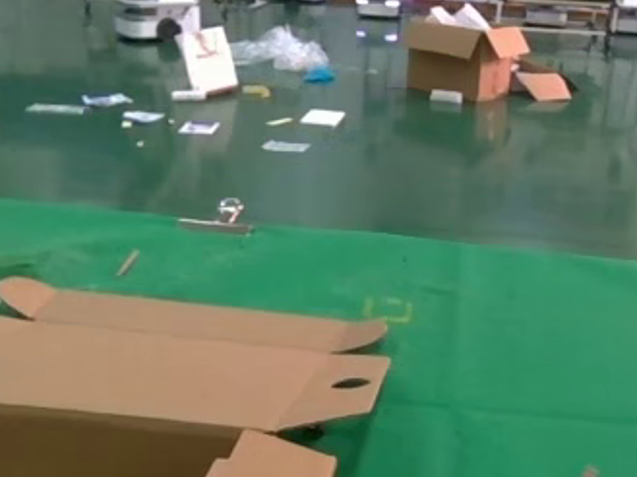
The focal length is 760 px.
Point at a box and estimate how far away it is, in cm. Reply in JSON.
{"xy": [454, 59], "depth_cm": 411.3}
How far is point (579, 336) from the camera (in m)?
0.614
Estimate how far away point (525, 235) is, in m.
2.735
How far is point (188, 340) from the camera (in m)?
0.546
